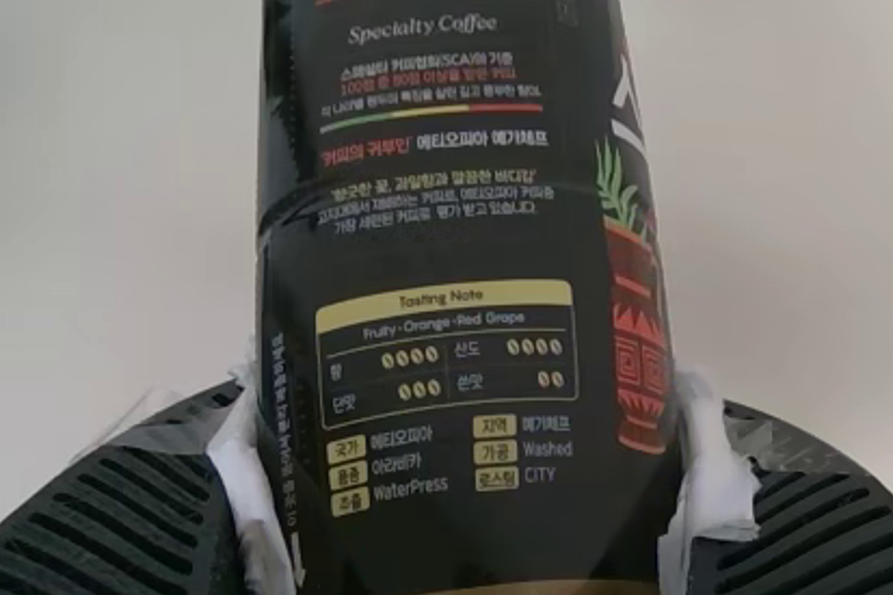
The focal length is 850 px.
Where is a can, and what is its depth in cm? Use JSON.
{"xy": [468, 442], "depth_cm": 9.6}
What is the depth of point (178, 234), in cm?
29.9
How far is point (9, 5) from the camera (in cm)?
36.1
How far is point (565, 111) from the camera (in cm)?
10.7
